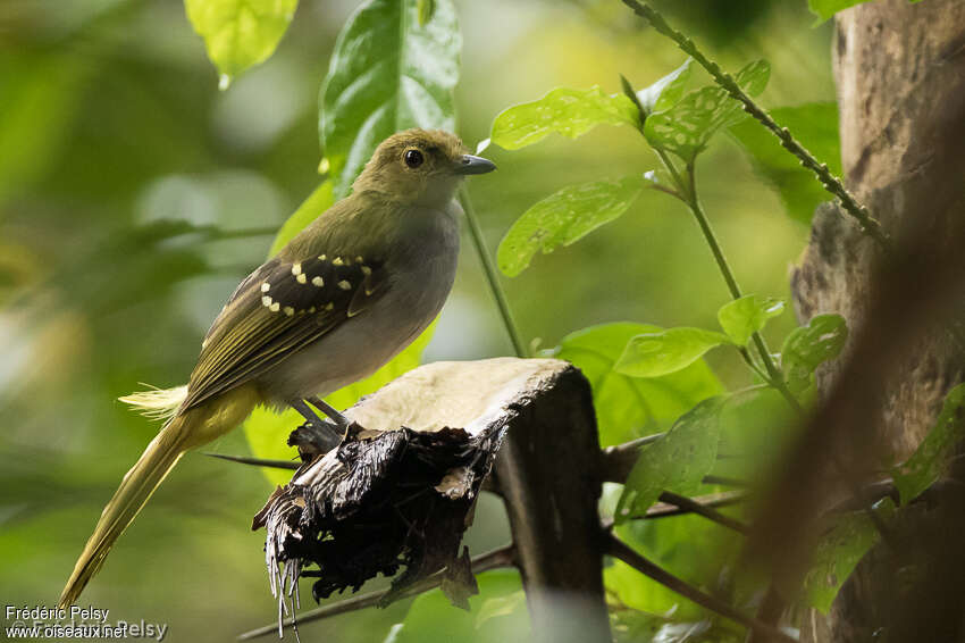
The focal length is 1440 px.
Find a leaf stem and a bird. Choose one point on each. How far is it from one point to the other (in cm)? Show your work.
Leaf stem: pixel (491, 274), depth ≈ 48.5 cm
Bird: pixel (310, 316), depth ≈ 50.5 cm
Difference in the image plane ≈ 6.5 cm
Depth difference = 50.5 − 48.5 = 2.0 cm
Total distance = √(difference in the image plane² + depth difference²) = √(6.5² + 2.0²) = 6.8 cm
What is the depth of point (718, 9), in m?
0.265
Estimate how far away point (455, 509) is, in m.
0.370
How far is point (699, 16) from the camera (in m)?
0.266
